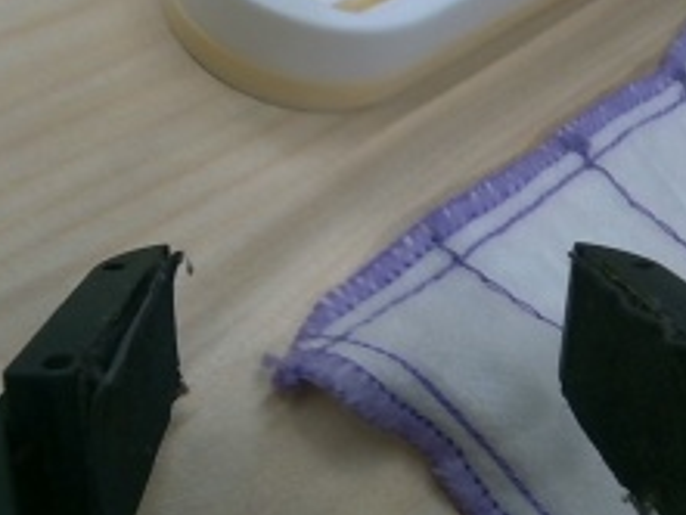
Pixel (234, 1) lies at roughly 12.6 centimeters from the camera.
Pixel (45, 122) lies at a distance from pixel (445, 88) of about 9.0 centimeters.
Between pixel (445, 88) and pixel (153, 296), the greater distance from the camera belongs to pixel (445, 88).
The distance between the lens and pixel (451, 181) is 14.9 centimeters.
